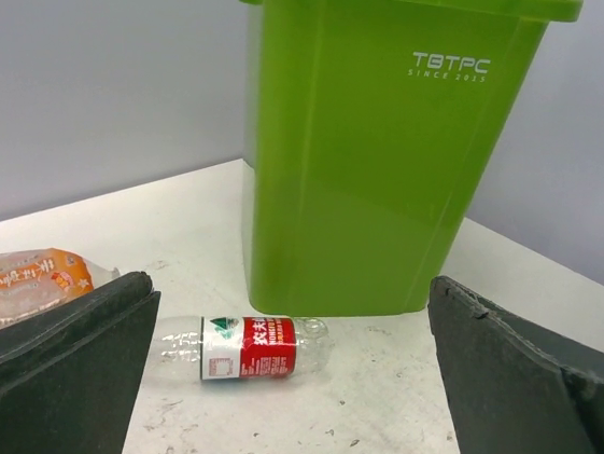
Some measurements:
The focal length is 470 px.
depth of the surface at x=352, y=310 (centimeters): 57.3
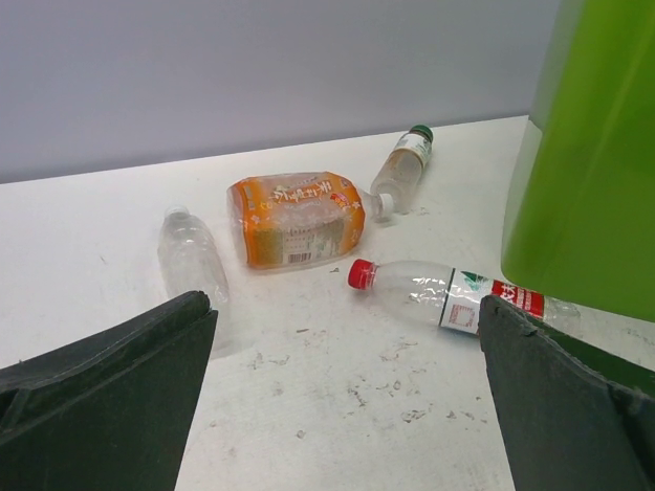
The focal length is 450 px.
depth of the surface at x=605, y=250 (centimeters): 43.2
